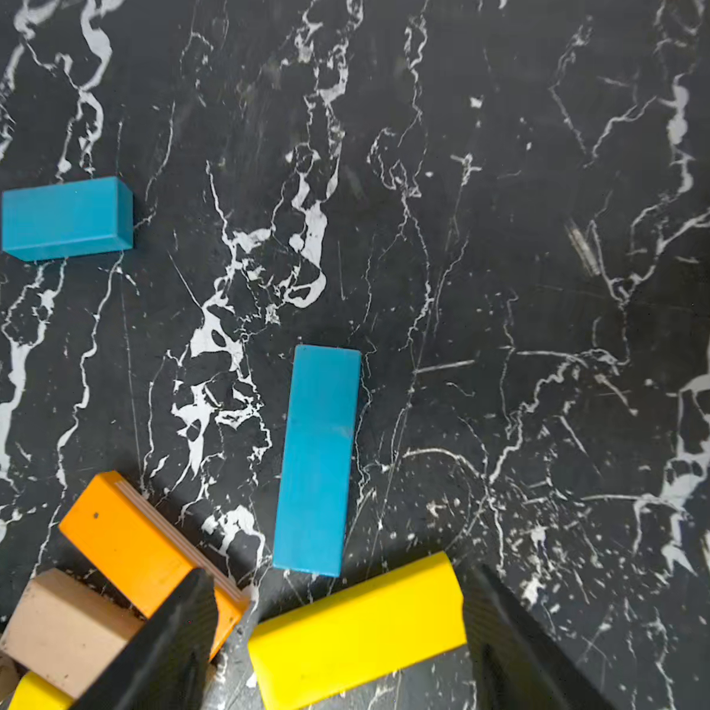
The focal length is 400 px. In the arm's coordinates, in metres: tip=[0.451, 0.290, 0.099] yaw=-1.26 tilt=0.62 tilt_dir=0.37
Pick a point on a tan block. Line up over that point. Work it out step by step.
Tan block: at (68, 632)
Spot straight below the gripper: (352, 509)
Gap right in the picture ≈ -0.122 m
Gap up in the picture ≈ -0.048 m
Picture right, in the arm's axes = (cos(yaw), sin(yaw)) = (cos(-1.26), sin(-1.26)) = (0.306, -0.952)
Picture up, in the arm's axes = (-sin(yaw), cos(yaw)) = (0.952, 0.306)
Move = gap right × picture right + gap up × picture up = -0.122 × (0.306, -0.952) + (-0.048) × (0.952, 0.306) = (-0.083, 0.101) m
Target = tip + move = (0.451, 0.290) + (-0.083, 0.101) = (0.368, 0.391) m
Length of the move = √((-0.083)² + 0.101²) = 0.131 m
Lined up already (within 0.02 m)? 0.131 ≥ 0.02, so no
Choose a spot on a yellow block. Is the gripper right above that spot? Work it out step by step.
Yellow block: at (391, 622)
Spot straight below the gripper: (352, 509)
Gap right in the picture ≈ 0.016 m
Gap up in the picture ≈ -0.040 m
Picture right, in the arm's axes = (cos(yaw), sin(yaw)) = (cos(-1.26), sin(-1.26)) = (0.306, -0.952)
Picture up, in the arm's axes = (-sin(yaw), cos(yaw)) = (0.952, 0.306)
Move = gap right × picture right + gap up × picture up = 0.016 × (0.306, -0.952) + (-0.040) × (0.952, 0.306) = (-0.033, -0.027) m
Target = tip + move = (0.451, 0.290) + (-0.033, -0.027) = (0.418, 0.263) m
Length of the move = √((-0.033)² + (-0.027)²) = 0.043 m
Lined up (within 0.02 m)? 0.043 ≥ 0.02, so no
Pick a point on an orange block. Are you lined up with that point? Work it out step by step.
Orange block: at (119, 531)
Spot straight below the gripper: (352, 509)
Gap right in the picture ≈ -0.103 m
Gap up in the picture ≈ -0.008 m
Picture right, in the arm's axes = (cos(yaw), sin(yaw)) = (cos(-1.26), sin(-1.26)) = (0.306, -0.952)
Picture up, in the arm's axes = (-sin(yaw), cos(yaw)) = (0.952, 0.306)
Move = gap right × picture right + gap up × picture up = -0.103 × (0.306, -0.952) + (-0.008) × (0.952, 0.306) = (-0.039, 0.096) m
Target = tip + move = (0.451, 0.290) + (-0.039, 0.096) = (0.412, 0.386) m
Length of the move = √((-0.039)² + 0.096²) = 0.104 m
Lined up (within 0.02 m)? 0.104 ≥ 0.02, so no
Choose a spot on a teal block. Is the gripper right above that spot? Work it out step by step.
Teal block: at (71, 218)
Spot straight below the gripper: (352, 509)
Gap right in the picture ≈ -0.135 m
Gap up in the picture ≈ 0.126 m
Picture right, in the arm's axes = (cos(yaw), sin(yaw)) = (cos(-1.26), sin(-1.26)) = (0.306, -0.952)
Picture up, in the arm's axes = (-sin(yaw), cos(yaw)) = (0.952, 0.306)
Move = gap right × picture right + gap up × picture up = -0.135 × (0.306, -0.952) + 0.126 × (0.952, 0.306) = (0.079, 0.167) m
Target = tip + move = (0.451, 0.290) + (0.079, 0.167) = (0.530, 0.457) m
Length of the move = √(0.079² + 0.167²) = 0.185 m
Lined up (within 0.02 m)? 0.185 ≥ 0.02, so no
